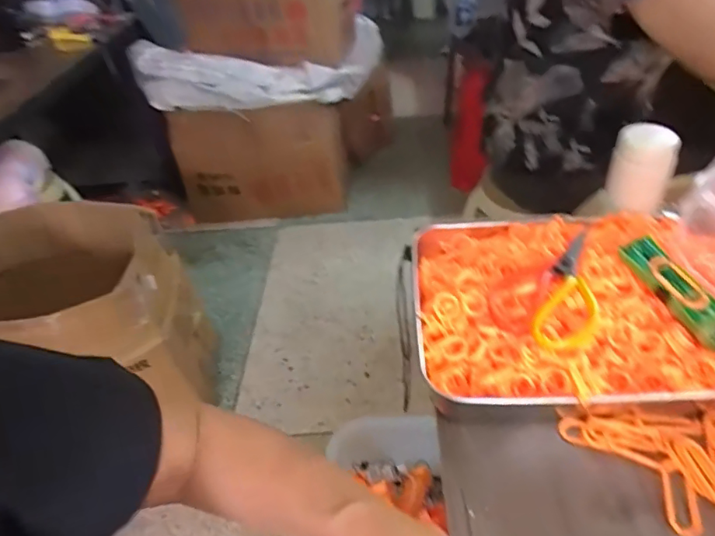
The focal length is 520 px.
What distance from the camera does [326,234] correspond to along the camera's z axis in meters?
1.865

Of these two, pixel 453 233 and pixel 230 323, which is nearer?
pixel 453 233

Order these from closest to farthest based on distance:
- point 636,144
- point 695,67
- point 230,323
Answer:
point 636,144 → point 695,67 → point 230,323

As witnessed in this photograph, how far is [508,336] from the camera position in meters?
0.448

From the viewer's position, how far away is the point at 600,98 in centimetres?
93.4

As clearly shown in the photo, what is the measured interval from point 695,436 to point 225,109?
5.167 feet

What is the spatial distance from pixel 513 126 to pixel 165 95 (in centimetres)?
114.7

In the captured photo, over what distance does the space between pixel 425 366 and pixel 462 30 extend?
2.252 m

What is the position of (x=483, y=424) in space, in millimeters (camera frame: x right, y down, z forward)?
(108, 134, 442)

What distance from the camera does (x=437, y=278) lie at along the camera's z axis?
0.522 meters

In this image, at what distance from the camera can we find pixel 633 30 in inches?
34.54

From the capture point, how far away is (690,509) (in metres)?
0.370

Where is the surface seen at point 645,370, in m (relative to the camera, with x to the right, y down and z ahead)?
(0.236, 0.084, 0.418)

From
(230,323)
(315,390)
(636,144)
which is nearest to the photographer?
(636,144)

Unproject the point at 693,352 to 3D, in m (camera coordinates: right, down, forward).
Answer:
(0.269, 0.068, 0.406)

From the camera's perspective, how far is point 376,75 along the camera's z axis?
2.018 m

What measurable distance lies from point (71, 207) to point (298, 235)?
29.77 inches

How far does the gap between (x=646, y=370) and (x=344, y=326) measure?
110.0 centimetres

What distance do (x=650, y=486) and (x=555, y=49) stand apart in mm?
803

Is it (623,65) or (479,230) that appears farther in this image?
(623,65)

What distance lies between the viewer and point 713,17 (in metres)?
0.772

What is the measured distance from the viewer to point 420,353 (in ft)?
1.493

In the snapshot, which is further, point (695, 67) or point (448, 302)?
point (695, 67)
